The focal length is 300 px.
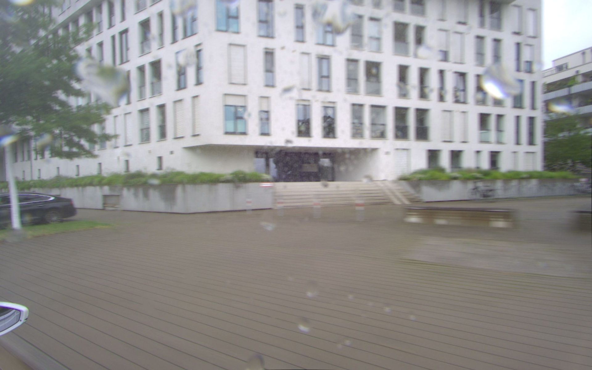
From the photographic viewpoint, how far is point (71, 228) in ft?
34.5

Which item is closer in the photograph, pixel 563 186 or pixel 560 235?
pixel 560 235

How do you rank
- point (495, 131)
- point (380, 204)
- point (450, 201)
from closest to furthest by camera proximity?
point (380, 204) < point (450, 201) < point (495, 131)

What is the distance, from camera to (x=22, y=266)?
6.12 m

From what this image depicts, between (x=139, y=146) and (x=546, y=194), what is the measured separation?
95.4 feet

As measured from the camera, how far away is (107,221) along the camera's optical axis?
12718mm

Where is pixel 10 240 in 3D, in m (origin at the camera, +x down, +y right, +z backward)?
(1.39, -8.42, -8.90)

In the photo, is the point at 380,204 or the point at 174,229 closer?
the point at 174,229

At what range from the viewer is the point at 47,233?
9758 millimetres

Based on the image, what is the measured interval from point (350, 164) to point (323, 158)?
3269 millimetres

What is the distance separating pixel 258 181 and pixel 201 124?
569cm

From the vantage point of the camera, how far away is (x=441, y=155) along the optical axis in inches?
907

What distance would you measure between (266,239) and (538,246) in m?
6.22

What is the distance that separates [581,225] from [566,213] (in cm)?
554

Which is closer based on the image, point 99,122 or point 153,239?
point 153,239

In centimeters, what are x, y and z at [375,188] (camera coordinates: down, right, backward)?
(-10, 503, -1919)

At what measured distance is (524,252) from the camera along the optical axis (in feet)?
20.2

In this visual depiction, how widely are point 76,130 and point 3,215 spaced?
3.92 metres

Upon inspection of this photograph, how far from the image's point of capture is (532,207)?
14611 mm

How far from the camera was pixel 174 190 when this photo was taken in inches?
587

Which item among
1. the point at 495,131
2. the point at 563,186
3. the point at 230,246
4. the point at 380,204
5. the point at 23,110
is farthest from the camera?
the point at 495,131

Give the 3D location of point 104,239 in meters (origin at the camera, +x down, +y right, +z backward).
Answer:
(1.37, -5.61, -8.86)

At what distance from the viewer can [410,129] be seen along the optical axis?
72.4 feet
